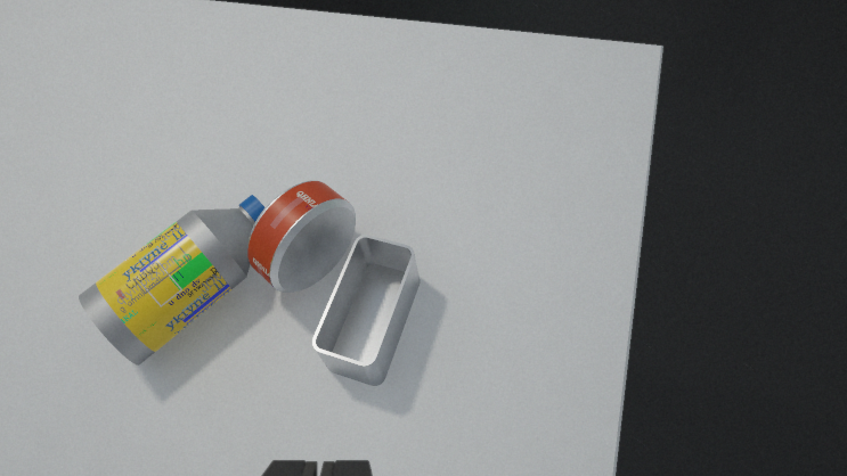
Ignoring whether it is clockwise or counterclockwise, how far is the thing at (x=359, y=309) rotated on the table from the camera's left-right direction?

Around 72°

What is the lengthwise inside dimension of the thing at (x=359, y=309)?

Around 90 millimeters

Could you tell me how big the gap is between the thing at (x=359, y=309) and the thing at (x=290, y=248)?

Around 17 millimeters

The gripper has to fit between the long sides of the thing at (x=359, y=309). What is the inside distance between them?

Around 42 millimeters

